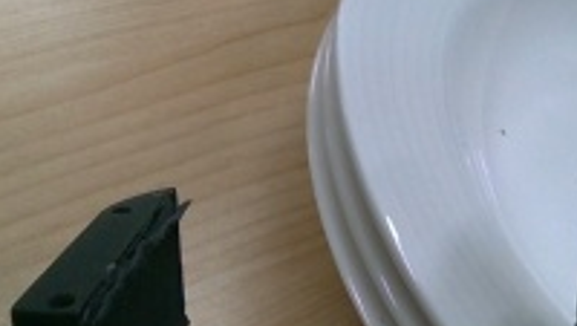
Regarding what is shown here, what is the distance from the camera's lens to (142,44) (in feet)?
0.64

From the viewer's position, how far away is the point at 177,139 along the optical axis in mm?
174

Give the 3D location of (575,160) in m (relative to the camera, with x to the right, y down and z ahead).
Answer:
(0.083, -0.001, 0.175)

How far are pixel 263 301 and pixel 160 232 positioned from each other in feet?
0.22

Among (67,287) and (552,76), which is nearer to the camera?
(67,287)

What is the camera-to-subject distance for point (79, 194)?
0.16m

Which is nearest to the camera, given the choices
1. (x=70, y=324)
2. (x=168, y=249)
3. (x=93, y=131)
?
(x=70, y=324)

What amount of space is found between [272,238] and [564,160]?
8.6 cm

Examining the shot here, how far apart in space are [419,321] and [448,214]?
0.02 m

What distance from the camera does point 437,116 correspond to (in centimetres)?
13.6

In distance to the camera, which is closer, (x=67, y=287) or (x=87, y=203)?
(x=67, y=287)

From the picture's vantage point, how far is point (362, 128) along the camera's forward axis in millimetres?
124

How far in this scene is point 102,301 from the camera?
0.07 metres

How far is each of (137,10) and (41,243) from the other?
8.8 cm

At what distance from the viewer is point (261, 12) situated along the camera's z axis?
0.22m

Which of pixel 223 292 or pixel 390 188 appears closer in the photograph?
pixel 390 188

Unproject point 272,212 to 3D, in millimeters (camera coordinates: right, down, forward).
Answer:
(-4, 13, 167)

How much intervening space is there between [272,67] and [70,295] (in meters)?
0.14

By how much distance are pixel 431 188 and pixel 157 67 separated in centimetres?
10.1

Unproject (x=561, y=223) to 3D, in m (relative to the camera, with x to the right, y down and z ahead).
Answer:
(0.072, 0.016, 0.160)

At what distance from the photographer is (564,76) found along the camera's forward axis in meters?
0.19

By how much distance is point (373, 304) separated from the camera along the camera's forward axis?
0.374 ft

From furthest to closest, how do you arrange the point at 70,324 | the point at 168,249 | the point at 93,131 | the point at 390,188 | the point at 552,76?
the point at 552,76, the point at 93,131, the point at 390,188, the point at 168,249, the point at 70,324
